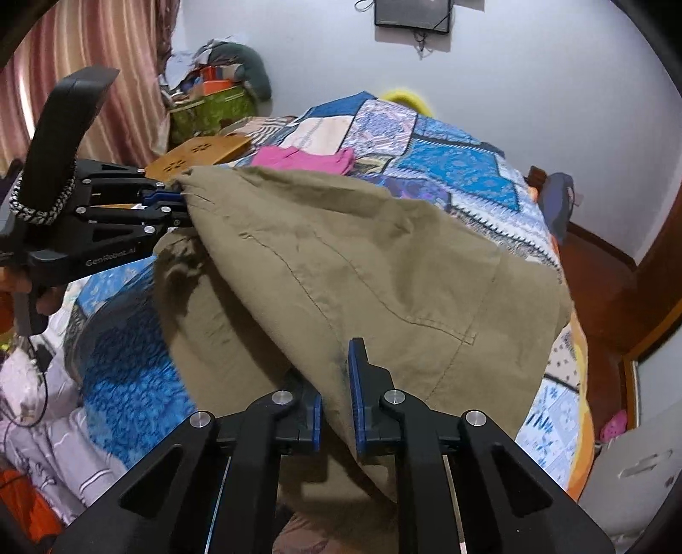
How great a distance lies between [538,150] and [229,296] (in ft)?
5.666

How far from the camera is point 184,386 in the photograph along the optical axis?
0.455 ft

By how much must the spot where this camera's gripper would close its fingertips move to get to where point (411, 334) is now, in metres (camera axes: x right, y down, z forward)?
(0.043, -0.007, 0.011)

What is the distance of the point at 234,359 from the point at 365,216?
13.8cm

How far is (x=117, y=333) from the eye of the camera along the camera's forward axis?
16.0 cm

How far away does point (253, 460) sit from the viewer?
51 millimetres

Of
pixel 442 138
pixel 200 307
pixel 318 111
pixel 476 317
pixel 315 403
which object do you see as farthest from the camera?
pixel 318 111

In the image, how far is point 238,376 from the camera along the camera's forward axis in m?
0.141

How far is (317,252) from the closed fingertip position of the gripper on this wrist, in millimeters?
63

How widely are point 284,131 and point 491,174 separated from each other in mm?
583

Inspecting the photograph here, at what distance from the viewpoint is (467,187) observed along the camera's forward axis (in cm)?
42.9

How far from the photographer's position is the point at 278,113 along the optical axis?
1.531 meters

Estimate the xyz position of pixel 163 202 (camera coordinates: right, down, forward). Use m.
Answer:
(-0.124, -0.058, 0.157)

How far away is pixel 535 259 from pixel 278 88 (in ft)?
5.851

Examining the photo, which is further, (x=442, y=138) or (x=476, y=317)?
(x=442, y=138)

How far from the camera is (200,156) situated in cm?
72.4

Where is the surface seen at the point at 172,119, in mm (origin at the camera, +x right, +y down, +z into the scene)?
(-1084, -1097, 1276)

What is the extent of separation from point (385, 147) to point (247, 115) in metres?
1.371

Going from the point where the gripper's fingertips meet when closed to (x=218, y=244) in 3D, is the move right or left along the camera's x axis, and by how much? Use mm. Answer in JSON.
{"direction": "left", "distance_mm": 64}

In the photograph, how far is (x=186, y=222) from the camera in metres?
0.170

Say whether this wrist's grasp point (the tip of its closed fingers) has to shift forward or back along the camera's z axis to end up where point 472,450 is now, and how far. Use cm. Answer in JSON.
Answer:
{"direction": "back", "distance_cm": 7.8}

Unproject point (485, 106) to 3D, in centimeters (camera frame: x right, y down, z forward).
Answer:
(83.9, -96.9, 102.8)

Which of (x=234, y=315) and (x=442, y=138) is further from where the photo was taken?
(x=442, y=138)

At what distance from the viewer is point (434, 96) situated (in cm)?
111.9

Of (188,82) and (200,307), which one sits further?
(188,82)

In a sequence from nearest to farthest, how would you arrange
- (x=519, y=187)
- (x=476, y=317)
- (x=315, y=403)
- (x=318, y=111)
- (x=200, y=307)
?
1. (x=315, y=403)
2. (x=476, y=317)
3. (x=200, y=307)
4. (x=519, y=187)
5. (x=318, y=111)

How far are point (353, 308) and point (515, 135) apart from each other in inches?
63.82
